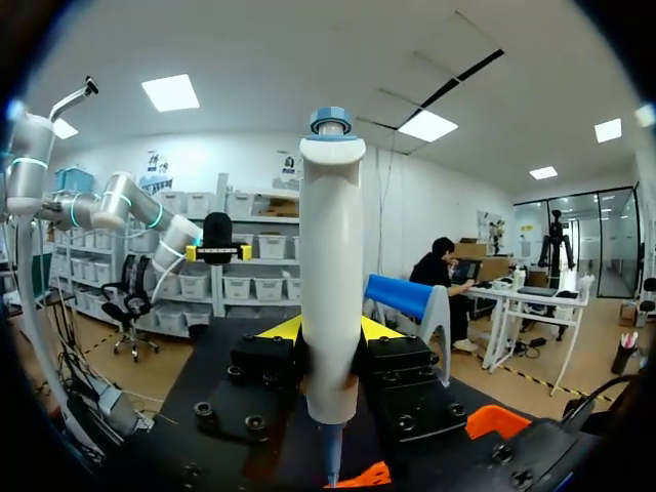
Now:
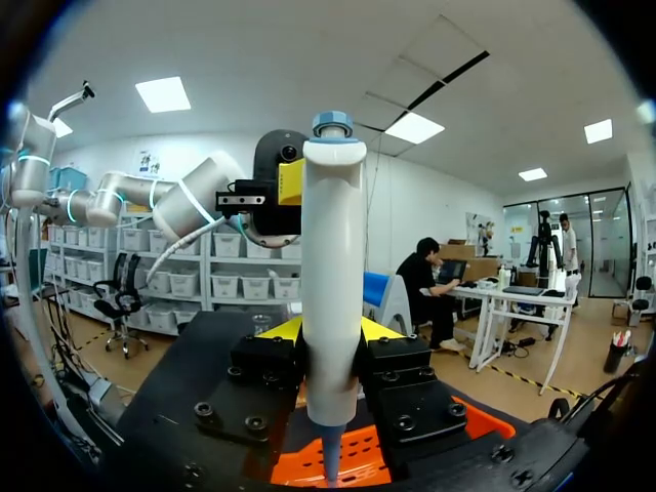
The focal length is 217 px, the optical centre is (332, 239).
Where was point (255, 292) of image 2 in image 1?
[268, 293]
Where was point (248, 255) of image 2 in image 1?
[261, 256]
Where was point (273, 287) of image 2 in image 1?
[286, 288]
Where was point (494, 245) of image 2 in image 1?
[505, 244]
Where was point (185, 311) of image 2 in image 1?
[196, 312]
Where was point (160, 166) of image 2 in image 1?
[168, 166]
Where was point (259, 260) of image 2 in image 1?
[273, 261]
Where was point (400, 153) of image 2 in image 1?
[412, 151]
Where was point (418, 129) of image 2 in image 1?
[431, 127]
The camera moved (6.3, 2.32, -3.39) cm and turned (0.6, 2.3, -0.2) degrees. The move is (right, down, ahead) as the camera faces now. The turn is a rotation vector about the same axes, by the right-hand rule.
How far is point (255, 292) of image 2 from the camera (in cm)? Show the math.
Same point in image 1: (268, 293)
Lens distortion: small
Corrected for the turn = (268, 293) rotated by (-0.6, -2.3, 0.2) degrees = (258, 296)
Shift in y = 296 - 292 = 4 px, too small to triangulate
Estimated depth ~ 201.2 cm
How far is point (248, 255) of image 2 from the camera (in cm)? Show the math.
Same point in image 1: (261, 256)
Lens distortion: small
Corrected for the turn = (261, 256) rotated by (-0.6, -2.3, 0.2) degrees = (251, 258)
Shift in x = 251 - 248 = 3 px, too small to triangulate
Estimated depth ~ 206.1 cm
